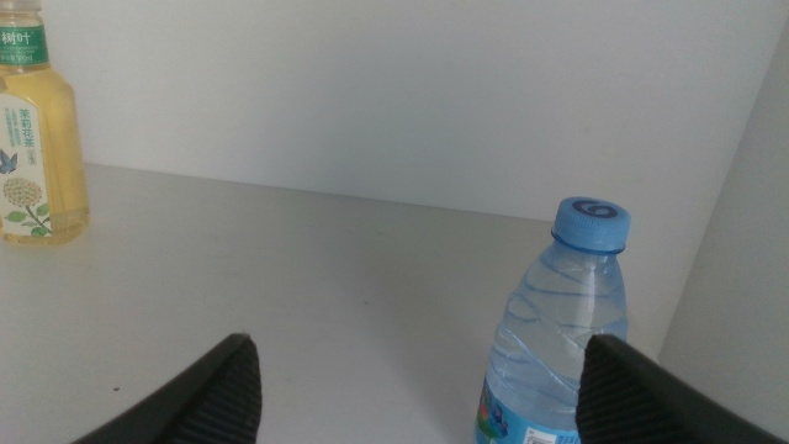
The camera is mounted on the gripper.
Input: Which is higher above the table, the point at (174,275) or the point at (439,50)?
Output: The one that's higher is the point at (439,50).
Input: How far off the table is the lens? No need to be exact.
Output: The lens's height over the table is 253 millimetres.
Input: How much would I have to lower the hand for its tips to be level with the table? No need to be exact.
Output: To bring its tips level with the table, the hand must descend 176 millimetres.
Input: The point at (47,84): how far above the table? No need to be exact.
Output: The point at (47,84) is 130 millimetres above the table.
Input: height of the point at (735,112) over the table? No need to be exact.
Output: Measured up from the table, the point at (735,112) is at 157 millimetres.
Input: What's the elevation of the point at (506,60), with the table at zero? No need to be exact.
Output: The point at (506,60) is 177 millimetres above the table.
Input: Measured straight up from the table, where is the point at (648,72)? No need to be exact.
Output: Relative to the table, the height of the point at (648,72) is 184 millimetres.
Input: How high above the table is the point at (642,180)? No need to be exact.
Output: Measured up from the table, the point at (642,180) is at 68 millimetres.
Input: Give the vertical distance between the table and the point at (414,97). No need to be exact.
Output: Measured up from the table, the point at (414,97) is at 125 millimetres.
